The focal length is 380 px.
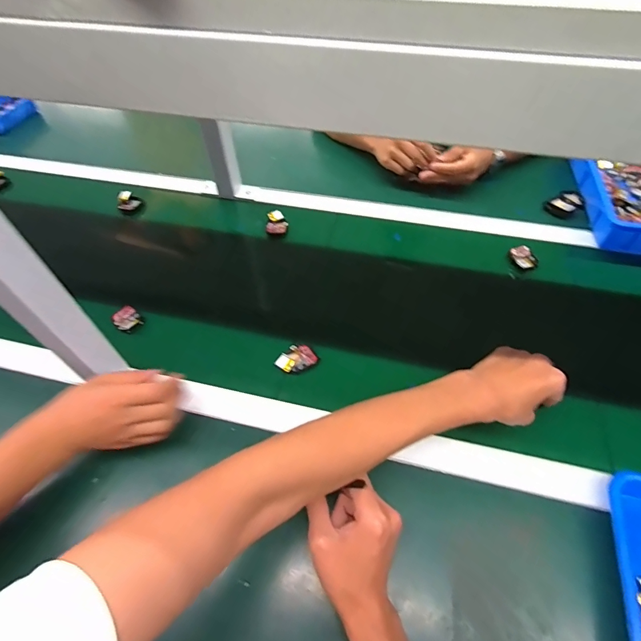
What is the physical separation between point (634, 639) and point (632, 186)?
0.755 meters

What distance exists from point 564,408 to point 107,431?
1.836 ft

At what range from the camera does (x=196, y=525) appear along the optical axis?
23.9cm

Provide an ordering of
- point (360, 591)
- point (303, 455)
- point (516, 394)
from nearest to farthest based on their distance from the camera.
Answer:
point (303, 455) < point (360, 591) < point (516, 394)

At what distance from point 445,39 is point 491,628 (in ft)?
1.534

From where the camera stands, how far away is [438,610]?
1.209 ft

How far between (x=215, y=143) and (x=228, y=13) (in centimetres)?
56.5

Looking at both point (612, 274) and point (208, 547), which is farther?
point (612, 274)

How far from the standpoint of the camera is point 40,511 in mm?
440

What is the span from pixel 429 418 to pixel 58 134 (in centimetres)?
125.1

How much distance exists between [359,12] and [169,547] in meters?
0.296

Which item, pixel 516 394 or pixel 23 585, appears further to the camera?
pixel 516 394

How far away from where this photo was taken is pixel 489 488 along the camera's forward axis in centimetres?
42.8

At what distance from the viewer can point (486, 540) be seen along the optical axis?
1.321 ft

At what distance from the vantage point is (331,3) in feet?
0.549

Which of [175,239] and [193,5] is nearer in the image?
[193,5]

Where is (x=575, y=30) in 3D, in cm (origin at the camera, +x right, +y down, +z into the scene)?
(10.3, -11.7, 15.3)

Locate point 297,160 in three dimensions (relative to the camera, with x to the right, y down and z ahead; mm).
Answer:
(-57, -394, 933)

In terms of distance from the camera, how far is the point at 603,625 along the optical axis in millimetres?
349

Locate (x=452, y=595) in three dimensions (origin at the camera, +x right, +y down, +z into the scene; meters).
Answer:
(0.131, 0.273, 0.377)

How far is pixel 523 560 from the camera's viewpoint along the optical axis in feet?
1.283

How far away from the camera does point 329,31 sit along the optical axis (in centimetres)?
17.4

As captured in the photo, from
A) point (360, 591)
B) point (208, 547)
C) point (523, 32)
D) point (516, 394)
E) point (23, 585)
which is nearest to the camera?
point (523, 32)
